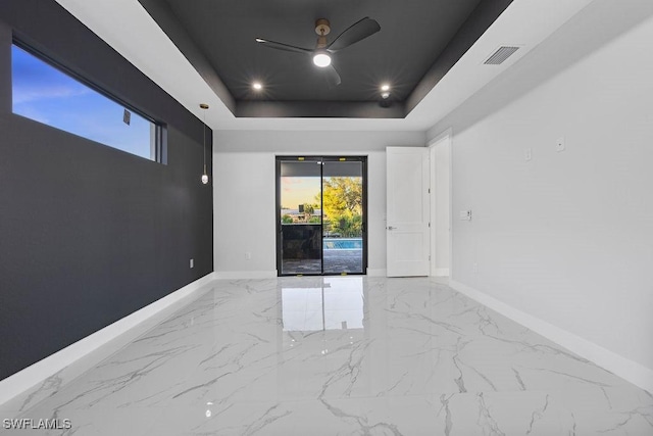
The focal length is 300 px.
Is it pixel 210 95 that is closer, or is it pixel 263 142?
pixel 210 95

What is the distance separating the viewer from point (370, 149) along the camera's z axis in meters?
5.29

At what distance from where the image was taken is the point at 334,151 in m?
5.22

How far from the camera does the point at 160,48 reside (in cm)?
267

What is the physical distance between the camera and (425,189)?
5145 millimetres

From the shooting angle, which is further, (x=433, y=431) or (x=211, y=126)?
(x=211, y=126)

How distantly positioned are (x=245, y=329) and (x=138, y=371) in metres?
0.93

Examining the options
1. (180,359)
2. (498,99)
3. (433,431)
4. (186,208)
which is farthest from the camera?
(186,208)

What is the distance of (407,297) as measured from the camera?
391 centimetres

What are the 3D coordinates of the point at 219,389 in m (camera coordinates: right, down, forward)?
(-0.67, 1.08, 1.87)

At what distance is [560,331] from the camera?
8.10ft

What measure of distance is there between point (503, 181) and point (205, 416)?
3.36 meters

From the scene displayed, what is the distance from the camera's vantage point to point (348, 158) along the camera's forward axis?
5328mm

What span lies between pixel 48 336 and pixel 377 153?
15.5ft

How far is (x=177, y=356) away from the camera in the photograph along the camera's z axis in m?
2.31

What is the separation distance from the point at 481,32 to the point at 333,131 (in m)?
2.95

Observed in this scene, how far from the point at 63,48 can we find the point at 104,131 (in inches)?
26.4

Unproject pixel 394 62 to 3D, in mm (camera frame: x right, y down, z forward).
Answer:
(806, -1842, 3527)

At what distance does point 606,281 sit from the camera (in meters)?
2.11

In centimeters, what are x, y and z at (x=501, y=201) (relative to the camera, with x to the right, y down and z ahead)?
(191, -18, 324)

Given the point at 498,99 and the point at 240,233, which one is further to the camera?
the point at 240,233

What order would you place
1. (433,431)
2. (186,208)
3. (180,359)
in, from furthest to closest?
(186,208)
(180,359)
(433,431)

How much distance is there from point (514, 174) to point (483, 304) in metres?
1.56
